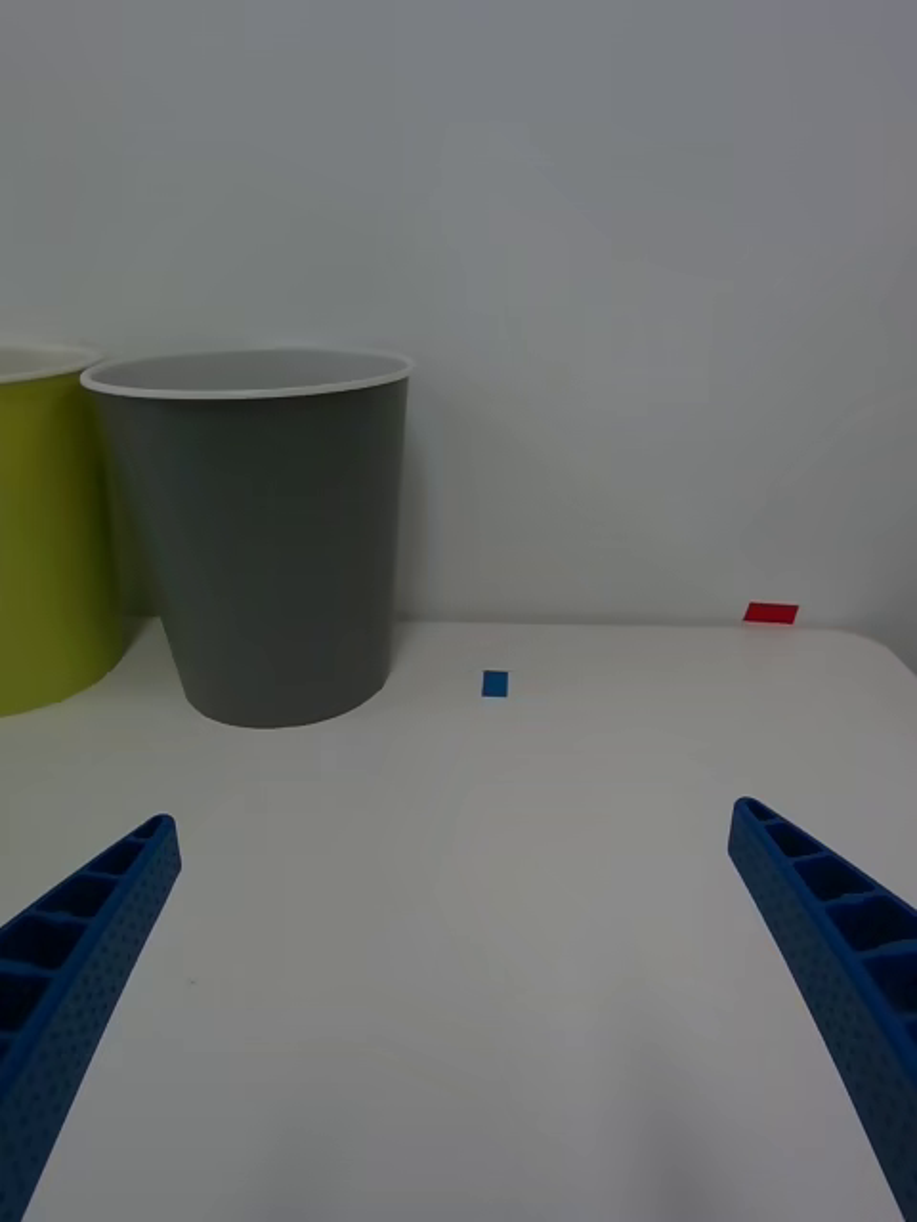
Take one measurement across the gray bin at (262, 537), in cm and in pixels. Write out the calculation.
True span: about 28.8 cm
Edge pixels: (246, 350), (246, 726)
Apparent span = 726 - 350 = 376 px
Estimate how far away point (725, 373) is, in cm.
53.9
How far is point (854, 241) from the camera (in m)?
0.487
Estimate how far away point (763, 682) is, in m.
0.544
